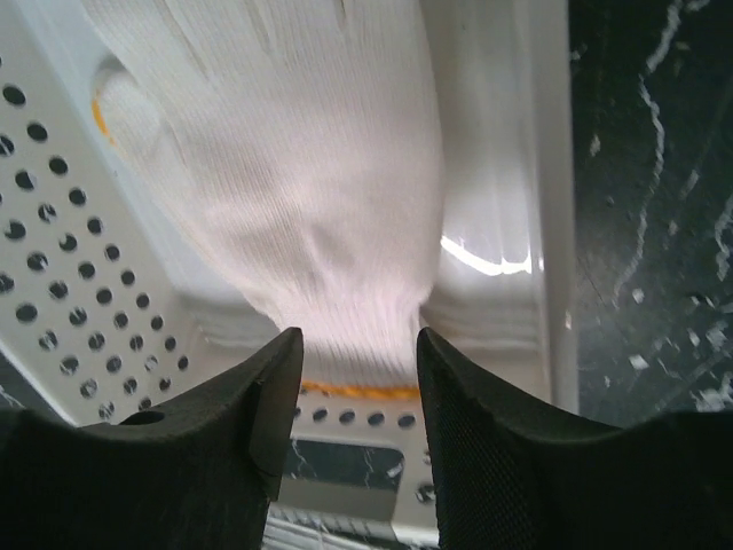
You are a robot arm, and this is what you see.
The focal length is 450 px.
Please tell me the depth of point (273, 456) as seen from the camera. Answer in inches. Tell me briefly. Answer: 3.9 inches or so.
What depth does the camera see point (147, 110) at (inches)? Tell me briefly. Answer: 6.8 inches or so.
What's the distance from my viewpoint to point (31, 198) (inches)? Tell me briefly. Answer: Somewhere near 7.2 inches.
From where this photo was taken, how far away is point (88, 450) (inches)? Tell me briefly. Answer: Around 1.5 inches.
